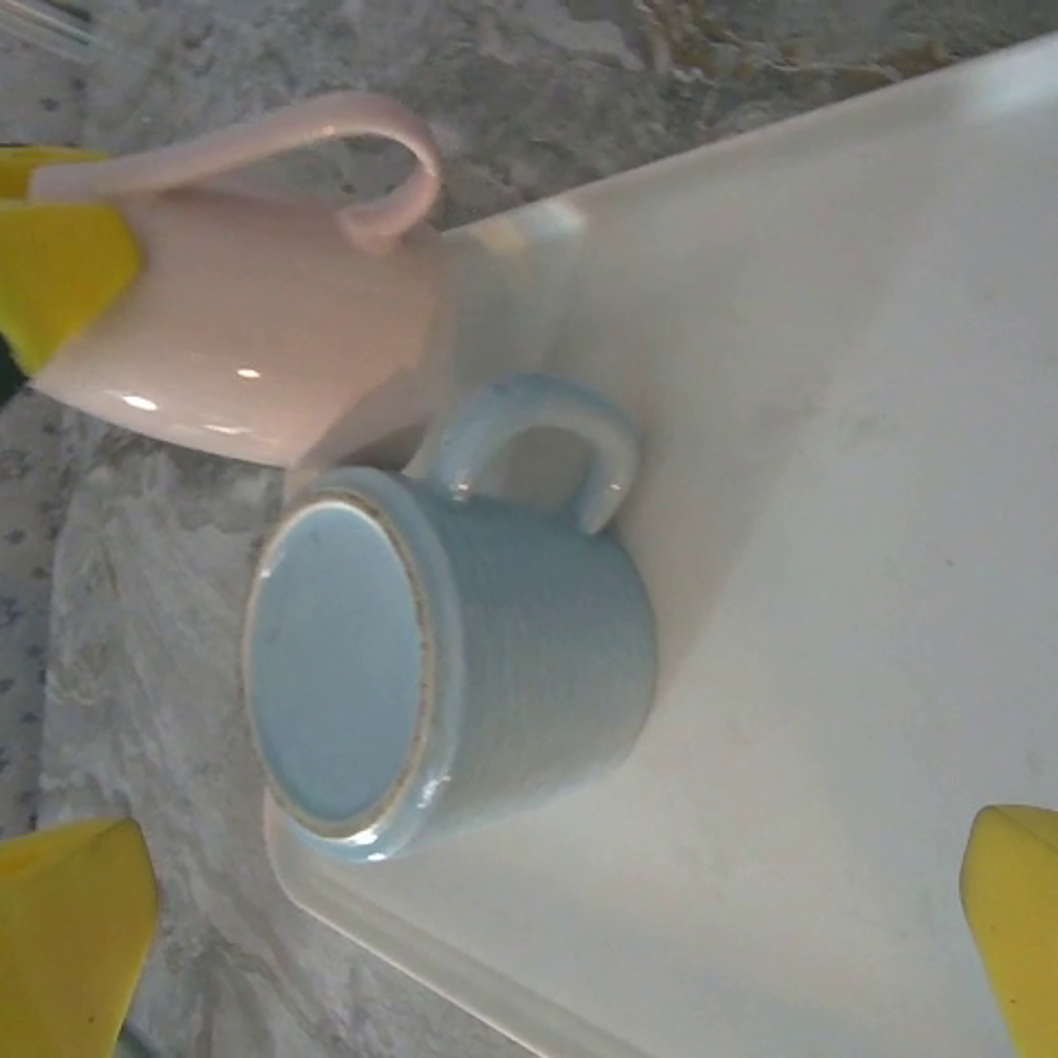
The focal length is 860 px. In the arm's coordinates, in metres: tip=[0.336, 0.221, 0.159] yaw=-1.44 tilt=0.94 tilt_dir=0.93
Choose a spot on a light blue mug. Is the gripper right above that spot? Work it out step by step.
Light blue mug: at (450, 640)
Where the gripper would land: (990, 749)
Gap right in the image ≈ -0.086 m
Gap up in the image ≈ 0.026 m
Image right, in the arm's axes = (cos(yaw), sin(yaw)) = (cos(-1.44), sin(-1.44)) = (0.130, -0.991)
Image up, in the arm's axes = (-sin(yaw), cos(yaw)) = (0.991, 0.130)
Move = gap right × image right + gap up × image up = -0.086 × (0.130, -0.991) + 0.026 × (0.991, 0.130) = (0.015, 0.089) m
New position = tip + move = (0.336, 0.221) + (0.015, 0.089) = (0.351, 0.310) m
Distance to move = √(0.015² + 0.089²) = 0.090 m
Lined up (within 0.02 m)? 0.090 ≥ 0.02, so no
